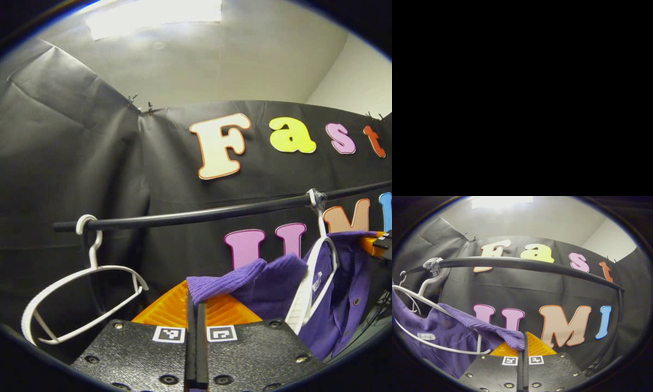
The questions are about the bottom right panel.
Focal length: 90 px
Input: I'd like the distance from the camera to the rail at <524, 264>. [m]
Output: 0.106 m
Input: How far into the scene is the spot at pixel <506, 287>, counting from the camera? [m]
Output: 0.470 m
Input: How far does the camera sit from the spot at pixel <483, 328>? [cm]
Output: 11.0 cm
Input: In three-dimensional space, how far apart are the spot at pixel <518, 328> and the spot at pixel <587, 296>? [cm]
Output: 46.8 cm
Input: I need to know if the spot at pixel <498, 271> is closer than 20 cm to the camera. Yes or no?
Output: No
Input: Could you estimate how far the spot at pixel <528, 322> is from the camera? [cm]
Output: 40.3 cm
